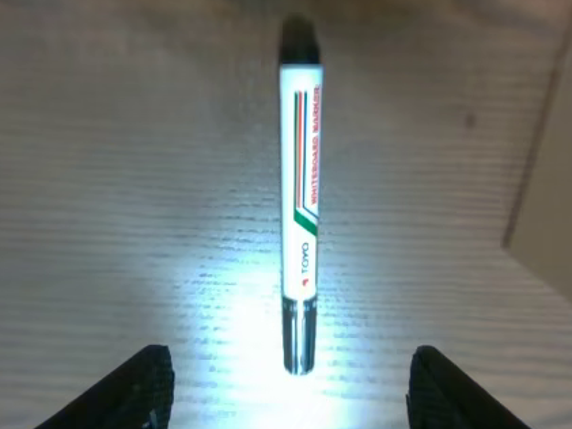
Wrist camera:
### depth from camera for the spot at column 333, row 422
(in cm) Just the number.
22.4

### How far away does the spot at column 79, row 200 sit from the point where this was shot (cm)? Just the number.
18.0

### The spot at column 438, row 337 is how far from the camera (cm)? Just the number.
21.1

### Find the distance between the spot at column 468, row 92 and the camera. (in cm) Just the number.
17.6

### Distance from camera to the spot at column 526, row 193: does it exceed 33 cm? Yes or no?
No.

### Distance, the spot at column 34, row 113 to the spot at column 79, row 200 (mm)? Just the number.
37

